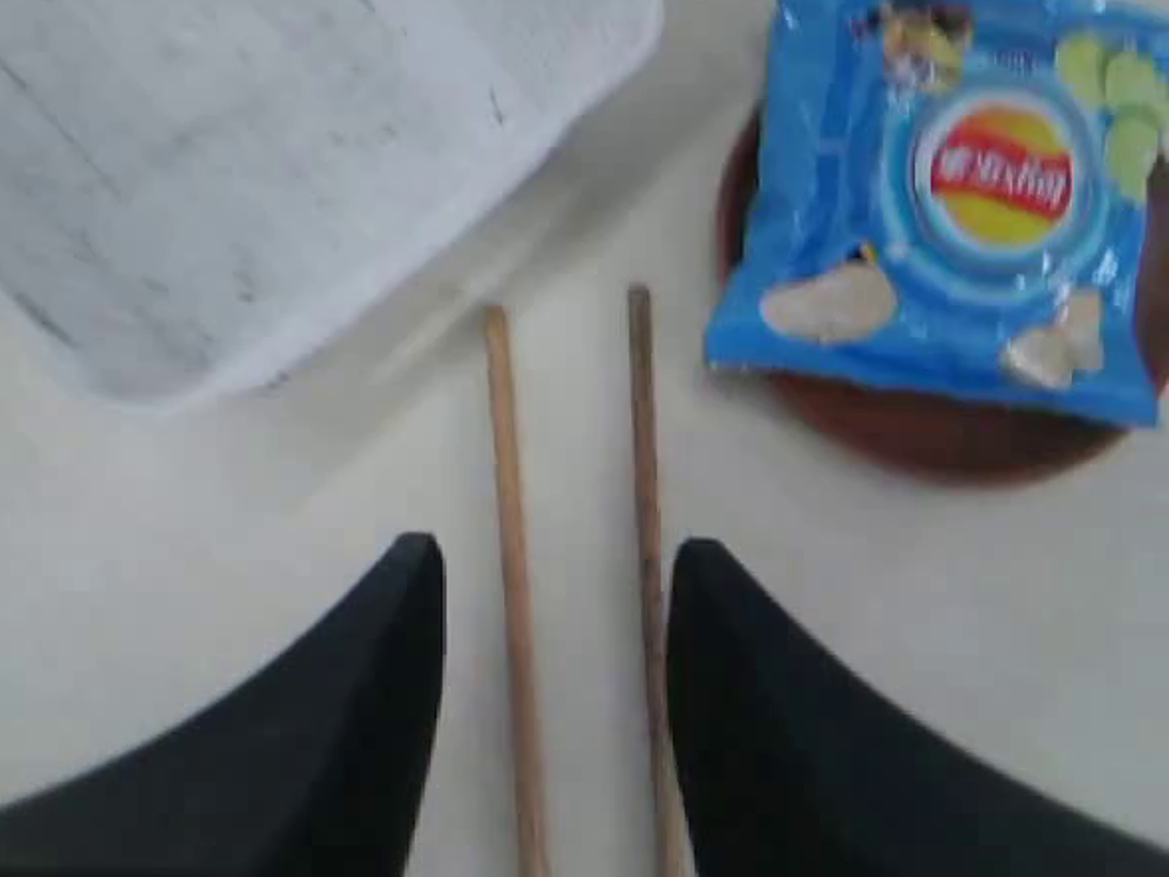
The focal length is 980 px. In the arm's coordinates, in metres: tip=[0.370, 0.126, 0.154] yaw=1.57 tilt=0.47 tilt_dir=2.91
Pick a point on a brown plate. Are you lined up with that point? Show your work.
Brown plate: pixel (927, 435)
Spot straight below the gripper: (458, 535)
Gap right in the image ≈ 0.139 m
Gap up in the image ≈ 0.032 m
Image right, in the arm's axes = (cos(yaw), sin(yaw)) = (cos(1.57), sin(1.57)) = (0.001, 1.000)
Image up, in the arm's axes = (-sin(yaw), cos(yaw)) = (-1.000, 0.001)
Move = gap right × image right + gap up × image up = 0.139 × (0.001, 1.000) + 0.032 × (-1.000, 0.001) = (-0.032, 0.139) m
New position = tip + move = (0.370, 0.126) + (-0.032, 0.139) = (0.338, 0.265) m
Distance to move = √((-0.032)² + 0.139²) = 0.143 m
Lined up (within 0.02 m)? 0.143 ≥ 0.02, so no
